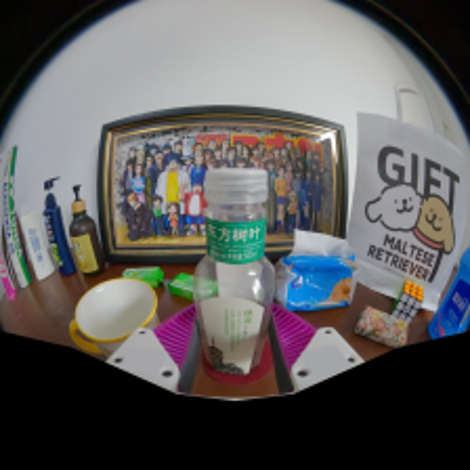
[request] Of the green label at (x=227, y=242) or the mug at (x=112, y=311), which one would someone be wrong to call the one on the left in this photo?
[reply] the green label
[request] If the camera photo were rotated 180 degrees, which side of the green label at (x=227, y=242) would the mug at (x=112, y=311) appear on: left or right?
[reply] right
